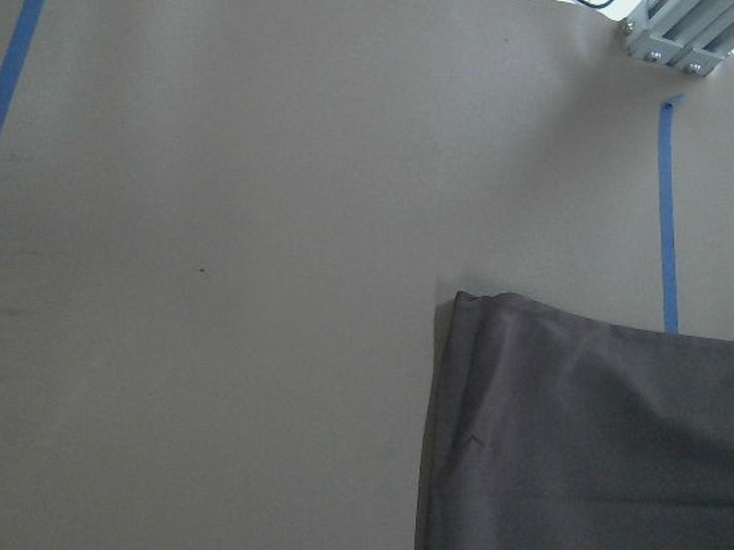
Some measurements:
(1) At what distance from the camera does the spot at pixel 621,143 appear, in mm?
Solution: Estimated at 412 millimetres.
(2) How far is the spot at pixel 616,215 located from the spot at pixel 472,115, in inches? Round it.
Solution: I get 4 inches.
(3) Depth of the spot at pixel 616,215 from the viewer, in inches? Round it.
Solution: Somewhere near 16 inches.
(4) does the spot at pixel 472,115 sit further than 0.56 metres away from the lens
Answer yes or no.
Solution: no
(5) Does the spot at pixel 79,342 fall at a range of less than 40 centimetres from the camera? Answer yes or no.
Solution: yes
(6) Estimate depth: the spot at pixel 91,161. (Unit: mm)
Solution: The camera is 326 millimetres from the spot at pixel 91,161.
